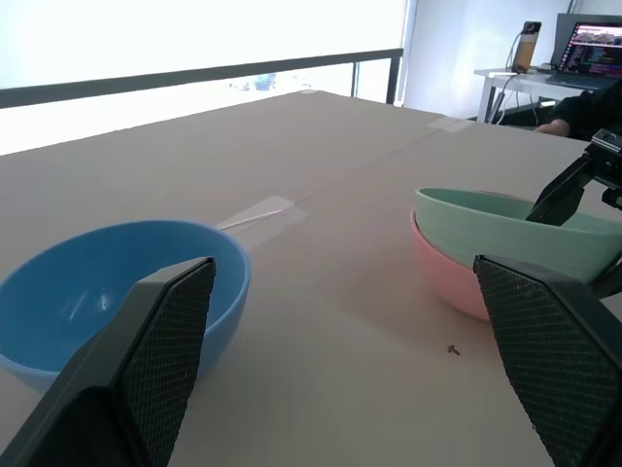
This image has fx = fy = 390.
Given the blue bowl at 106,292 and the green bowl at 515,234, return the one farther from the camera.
the blue bowl
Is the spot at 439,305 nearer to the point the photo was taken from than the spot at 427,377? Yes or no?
no
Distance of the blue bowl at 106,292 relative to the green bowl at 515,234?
26.0 cm
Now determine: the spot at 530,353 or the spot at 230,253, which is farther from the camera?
the spot at 230,253
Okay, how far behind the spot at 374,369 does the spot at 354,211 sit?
17.8 cm
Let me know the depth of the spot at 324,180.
49.0 cm
